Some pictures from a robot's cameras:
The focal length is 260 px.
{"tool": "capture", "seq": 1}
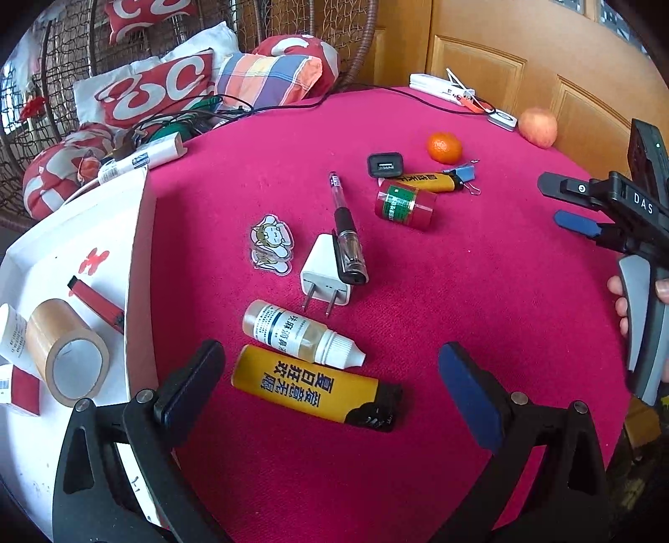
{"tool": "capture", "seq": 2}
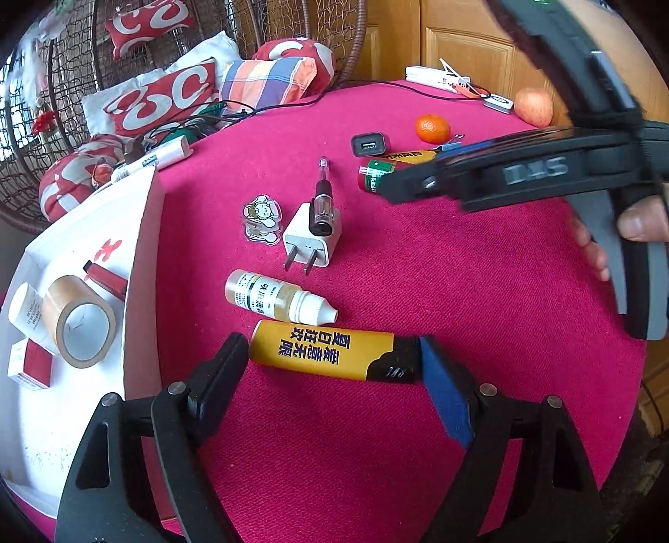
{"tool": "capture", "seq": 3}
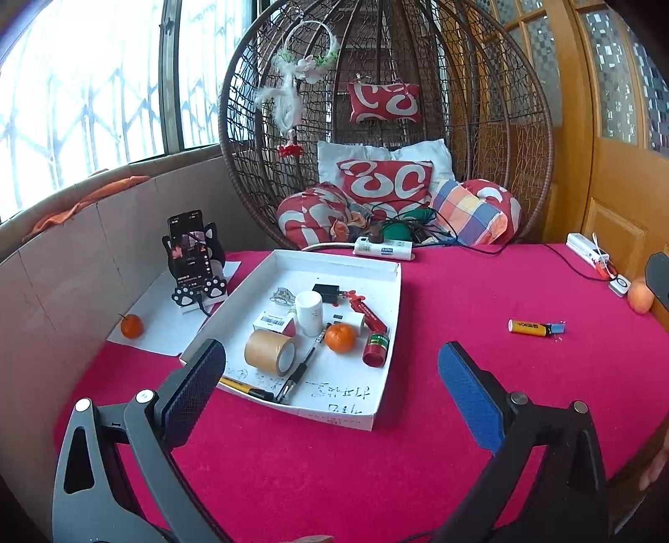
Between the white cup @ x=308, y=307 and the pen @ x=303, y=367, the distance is 7.8 centimetres.
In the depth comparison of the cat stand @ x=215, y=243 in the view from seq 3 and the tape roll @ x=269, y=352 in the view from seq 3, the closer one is the tape roll.
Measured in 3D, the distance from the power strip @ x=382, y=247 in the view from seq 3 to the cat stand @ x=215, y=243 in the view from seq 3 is 34.5 centimetres.
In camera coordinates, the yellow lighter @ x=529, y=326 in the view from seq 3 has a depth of 30.5 centimetres.
